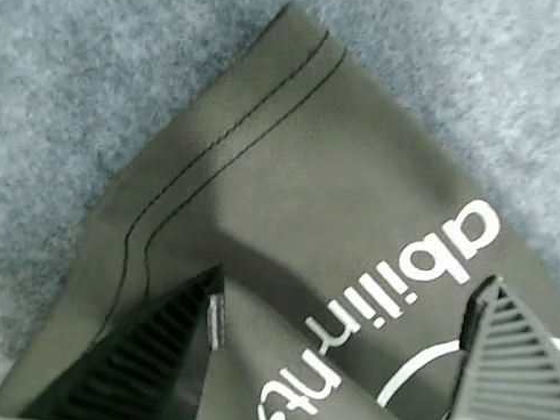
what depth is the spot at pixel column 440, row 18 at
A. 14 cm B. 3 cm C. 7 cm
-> A. 14 cm
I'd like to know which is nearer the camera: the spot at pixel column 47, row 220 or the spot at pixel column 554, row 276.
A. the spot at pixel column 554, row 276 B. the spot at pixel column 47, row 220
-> B. the spot at pixel column 47, row 220
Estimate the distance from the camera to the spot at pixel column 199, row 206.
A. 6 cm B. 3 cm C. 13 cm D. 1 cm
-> C. 13 cm
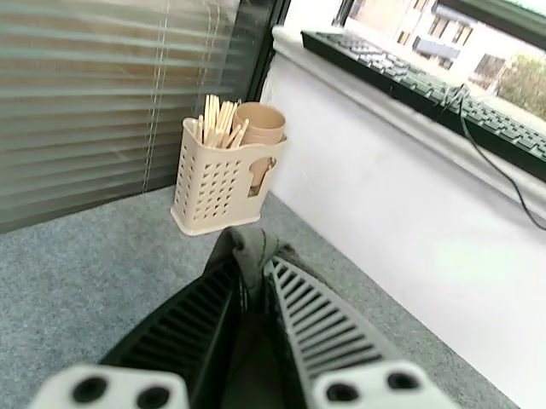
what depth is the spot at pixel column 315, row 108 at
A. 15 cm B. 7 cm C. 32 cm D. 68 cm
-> D. 68 cm
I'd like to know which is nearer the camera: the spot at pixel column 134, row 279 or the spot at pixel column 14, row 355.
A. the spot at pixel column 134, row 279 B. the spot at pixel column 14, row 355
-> B. the spot at pixel column 14, row 355
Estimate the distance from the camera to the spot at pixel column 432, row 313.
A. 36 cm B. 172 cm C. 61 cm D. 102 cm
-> C. 61 cm
